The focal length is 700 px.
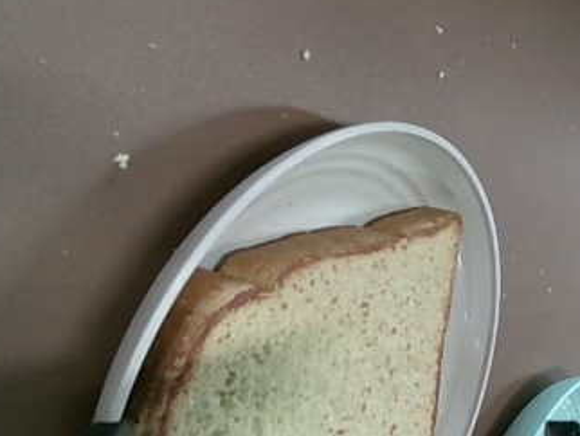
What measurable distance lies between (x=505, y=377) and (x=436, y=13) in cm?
23.1

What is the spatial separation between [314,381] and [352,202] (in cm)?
6.3

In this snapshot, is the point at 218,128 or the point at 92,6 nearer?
the point at 92,6

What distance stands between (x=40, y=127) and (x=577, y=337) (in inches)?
16.80

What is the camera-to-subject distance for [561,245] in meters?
0.430

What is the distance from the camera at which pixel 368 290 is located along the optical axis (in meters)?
0.239

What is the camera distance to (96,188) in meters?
0.189

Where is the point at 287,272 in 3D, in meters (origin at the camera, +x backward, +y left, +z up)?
(-0.210, 0.000, -0.016)

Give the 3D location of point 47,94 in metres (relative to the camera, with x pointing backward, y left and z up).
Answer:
(-0.174, 0.057, 0.030)

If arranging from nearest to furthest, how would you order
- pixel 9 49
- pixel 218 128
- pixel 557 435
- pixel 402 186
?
1. pixel 557 435
2. pixel 9 49
3. pixel 218 128
4. pixel 402 186

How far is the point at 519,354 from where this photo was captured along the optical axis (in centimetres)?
41.7

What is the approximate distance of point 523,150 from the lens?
363 mm

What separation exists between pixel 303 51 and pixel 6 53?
96 millimetres

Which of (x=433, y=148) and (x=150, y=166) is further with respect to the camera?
(x=433, y=148)

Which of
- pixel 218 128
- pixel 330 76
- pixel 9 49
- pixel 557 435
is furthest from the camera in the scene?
pixel 330 76

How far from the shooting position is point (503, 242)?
1.208 feet

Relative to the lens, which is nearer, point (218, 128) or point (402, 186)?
point (218, 128)

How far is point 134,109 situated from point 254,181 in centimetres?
3.8

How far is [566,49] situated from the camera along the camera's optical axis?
0.377 metres

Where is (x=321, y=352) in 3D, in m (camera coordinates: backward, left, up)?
(-0.229, -0.011, -0.043)

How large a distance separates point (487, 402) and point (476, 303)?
10.7 centimetres

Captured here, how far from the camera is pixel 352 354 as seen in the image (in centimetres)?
24.2

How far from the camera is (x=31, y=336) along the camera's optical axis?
0.612ft
